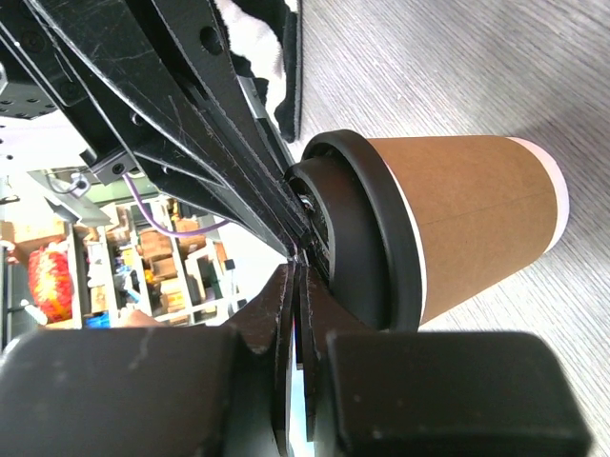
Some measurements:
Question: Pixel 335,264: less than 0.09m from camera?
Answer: no

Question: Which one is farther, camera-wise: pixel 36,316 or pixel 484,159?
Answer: pixel 36,316

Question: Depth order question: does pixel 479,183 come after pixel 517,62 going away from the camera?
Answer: no

